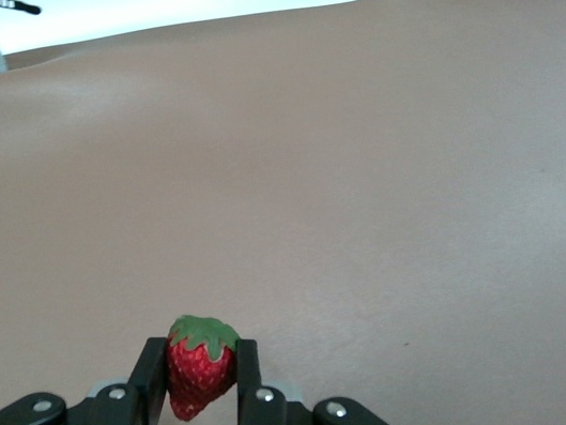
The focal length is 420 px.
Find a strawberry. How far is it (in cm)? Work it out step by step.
Pixel: (200, 351)
Endpoints: (197, 413), (204, 318)
Apparent span = √((204 − 197)² + (413 − 318)²) = 95 px
Real span ≈ 3.4 cm
Distance from the camera = focal length × real span / apparent span = 420 × 3.4 / 95 = 15.0 cm
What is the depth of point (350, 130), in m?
0.36
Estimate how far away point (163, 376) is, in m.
0.15
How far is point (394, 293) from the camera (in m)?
0.27
